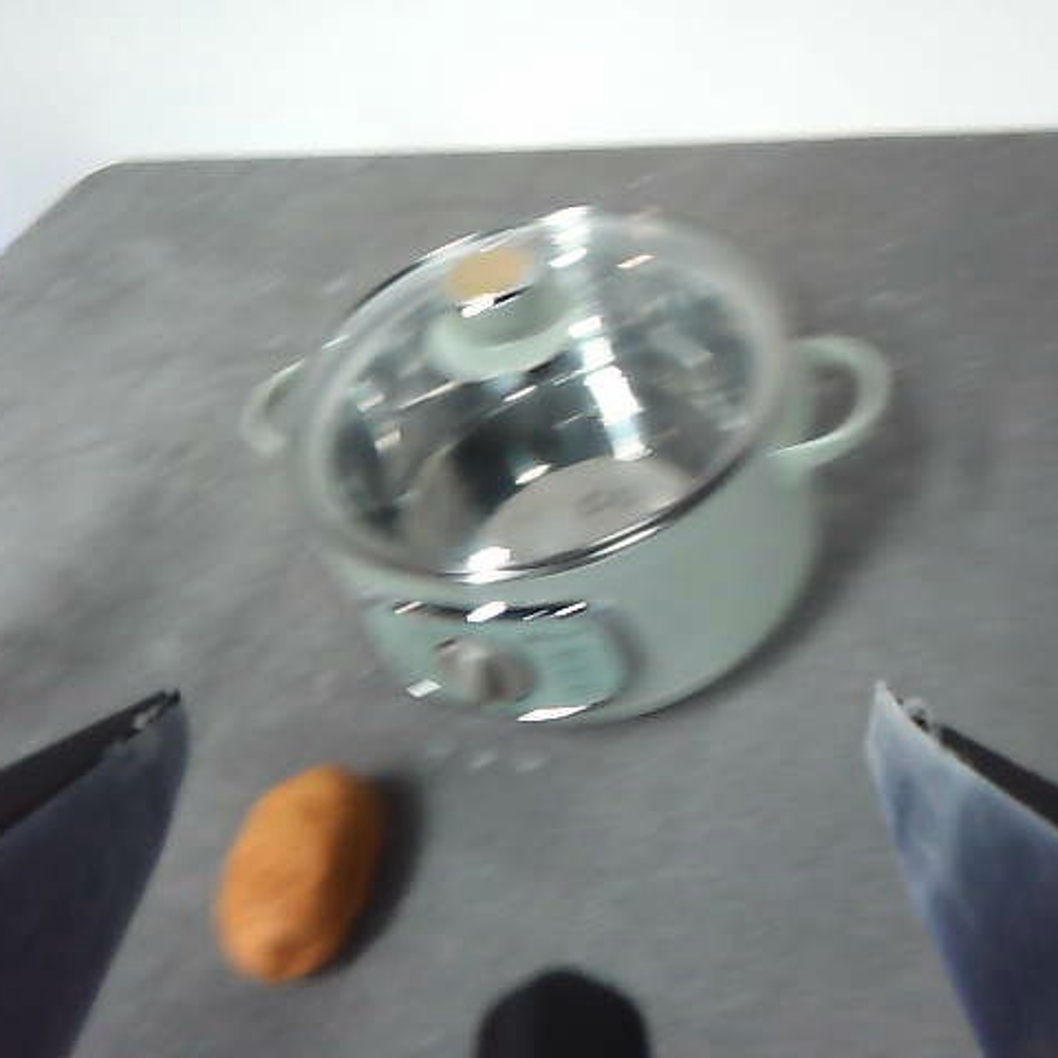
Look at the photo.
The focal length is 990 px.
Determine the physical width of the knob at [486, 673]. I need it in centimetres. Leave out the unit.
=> 4.2
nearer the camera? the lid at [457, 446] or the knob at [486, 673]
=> knob
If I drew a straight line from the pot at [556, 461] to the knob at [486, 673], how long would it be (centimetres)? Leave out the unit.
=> 19.6
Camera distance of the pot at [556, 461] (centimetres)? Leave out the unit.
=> 57.9
